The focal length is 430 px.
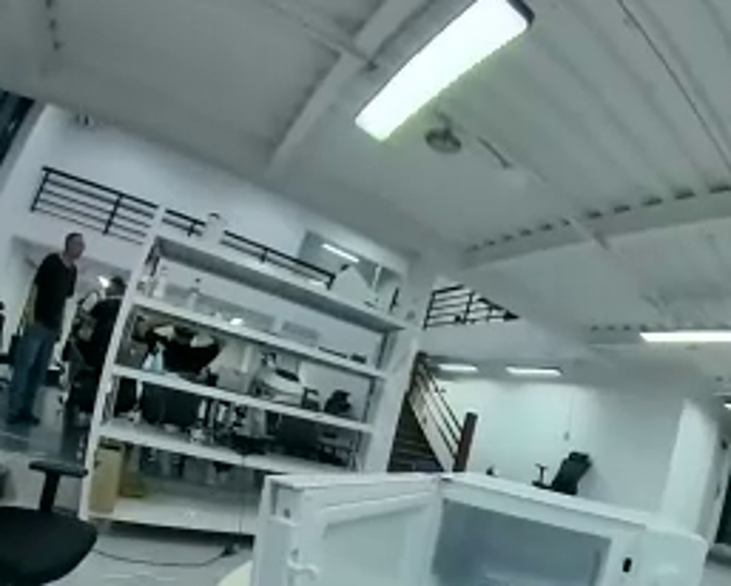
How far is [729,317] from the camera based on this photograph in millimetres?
3104

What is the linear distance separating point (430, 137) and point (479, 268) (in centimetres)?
195.0

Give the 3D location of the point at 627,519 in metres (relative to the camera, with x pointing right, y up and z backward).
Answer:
(0.376, -0.329, -0.496)

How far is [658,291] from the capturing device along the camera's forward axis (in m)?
3.366

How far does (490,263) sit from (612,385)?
2.148 meters

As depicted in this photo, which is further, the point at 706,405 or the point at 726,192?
the point at 706,405

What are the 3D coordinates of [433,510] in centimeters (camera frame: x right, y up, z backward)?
(8.8, -33.2, -61.3)

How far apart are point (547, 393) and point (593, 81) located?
12.643 feet

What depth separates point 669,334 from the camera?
3.141 meters

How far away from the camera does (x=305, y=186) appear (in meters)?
3.763

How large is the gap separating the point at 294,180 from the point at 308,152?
26.8 cm

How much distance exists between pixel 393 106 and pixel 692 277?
2.634 m

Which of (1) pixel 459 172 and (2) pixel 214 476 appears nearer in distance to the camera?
(1) pixel 459 172

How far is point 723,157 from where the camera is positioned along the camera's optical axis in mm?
1866

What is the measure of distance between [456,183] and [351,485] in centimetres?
312.4

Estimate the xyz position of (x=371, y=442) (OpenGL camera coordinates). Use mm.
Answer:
(1, -1204, -3523)

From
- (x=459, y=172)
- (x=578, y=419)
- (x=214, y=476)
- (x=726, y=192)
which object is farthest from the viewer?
(x=578, y=419)

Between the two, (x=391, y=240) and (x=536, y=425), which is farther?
(x=536, y=425)

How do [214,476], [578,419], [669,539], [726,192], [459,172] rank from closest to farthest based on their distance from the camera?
[669,539] < [726,192] < [459,172] < [214,476] < [578,419]

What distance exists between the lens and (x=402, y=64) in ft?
6.449

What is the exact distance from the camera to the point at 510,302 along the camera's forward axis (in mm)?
4360

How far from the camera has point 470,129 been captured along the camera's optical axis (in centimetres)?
254.2

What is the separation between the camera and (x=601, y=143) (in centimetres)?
231.9
